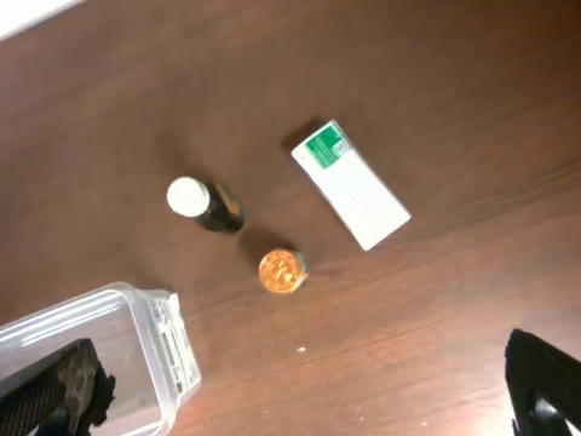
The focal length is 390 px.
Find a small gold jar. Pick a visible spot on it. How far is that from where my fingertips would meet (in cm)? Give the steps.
Where the fingertips would meet: pixel (286, 360), depth ≈ 9.5 cm
Small gold jar: pixel (281, 271), depth ≈ 36.4 cm
Forward = object depth - fingertip depth = 36.4 - 9.5 = 26.9 cm
Right of the fingertips ≈ -0.5 cm
Down from the fingertips ≈ 1.6 cm
Total distance = √(forward² + right² + down²) = √(26.9² + (-0.5)² + 1.6²) = 27.0 cm
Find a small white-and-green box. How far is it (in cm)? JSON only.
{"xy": [350, 183], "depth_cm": 38.6}
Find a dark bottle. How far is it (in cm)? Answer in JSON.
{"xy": [206, 202], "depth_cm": 31.9}
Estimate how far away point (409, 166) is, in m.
0.408
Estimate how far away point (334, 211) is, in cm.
41.4
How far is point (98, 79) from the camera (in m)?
0.485
